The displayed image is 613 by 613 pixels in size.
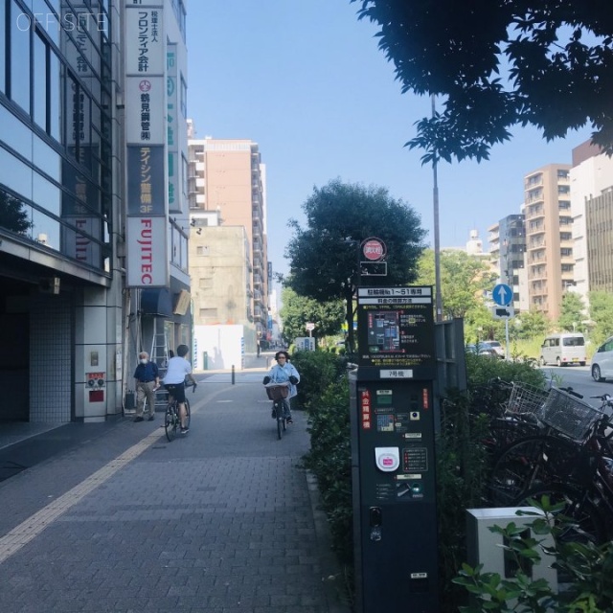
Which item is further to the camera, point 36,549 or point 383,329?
point 36,549

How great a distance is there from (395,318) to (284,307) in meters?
57.9

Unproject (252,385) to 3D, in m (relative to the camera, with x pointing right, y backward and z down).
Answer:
(-2.27, -27.36, 3.31)

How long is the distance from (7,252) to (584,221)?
81.1 meters

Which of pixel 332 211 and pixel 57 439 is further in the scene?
pixel 332 211

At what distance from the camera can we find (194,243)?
66500 mm

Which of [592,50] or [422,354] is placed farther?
[592,50]

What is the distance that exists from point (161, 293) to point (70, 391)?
4.24m

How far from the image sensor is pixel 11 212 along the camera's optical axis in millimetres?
9555

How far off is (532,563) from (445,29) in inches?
136

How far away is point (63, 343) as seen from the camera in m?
14.5

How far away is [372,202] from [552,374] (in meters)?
15.1

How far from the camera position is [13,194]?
9648 millimetres

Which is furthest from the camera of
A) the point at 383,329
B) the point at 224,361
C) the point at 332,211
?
the point at 224,361

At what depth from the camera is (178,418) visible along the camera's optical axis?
12.0 metres

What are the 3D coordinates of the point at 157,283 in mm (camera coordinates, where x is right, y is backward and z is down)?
(-3481, -15242, -548)

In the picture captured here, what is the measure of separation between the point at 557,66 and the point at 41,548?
5.52 metres

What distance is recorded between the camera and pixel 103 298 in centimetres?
1477

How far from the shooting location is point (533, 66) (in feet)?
15.1

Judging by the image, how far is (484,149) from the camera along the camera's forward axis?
16.4 ft

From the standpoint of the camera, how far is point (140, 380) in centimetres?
1474

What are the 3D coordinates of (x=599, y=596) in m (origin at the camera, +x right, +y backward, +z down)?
(0.99, -2.21, 0.98)

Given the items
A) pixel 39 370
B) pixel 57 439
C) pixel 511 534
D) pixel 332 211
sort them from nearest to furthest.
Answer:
1. pixel 511 534
2. pixel 57 439
3. pixel 39 370
4. pixel 332 211
